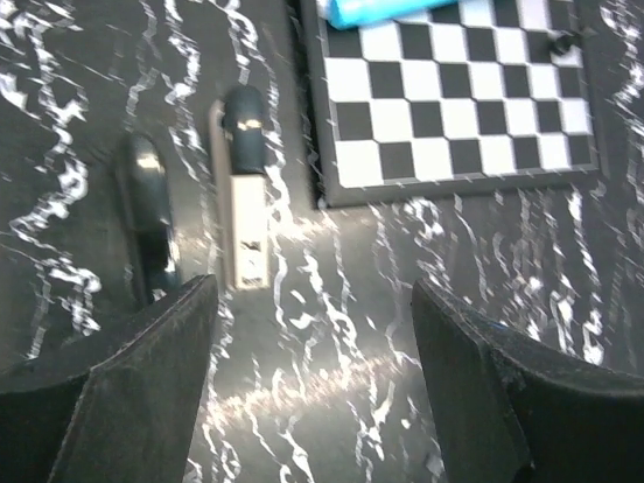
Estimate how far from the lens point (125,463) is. Around 80 millimetres
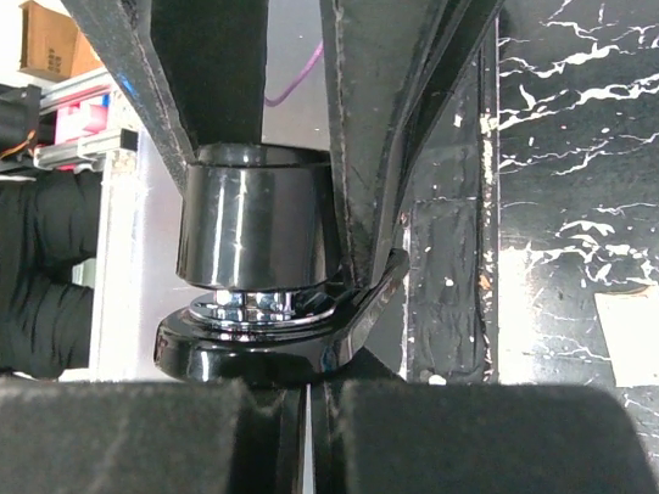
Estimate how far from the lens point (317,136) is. Around 526 millimetres
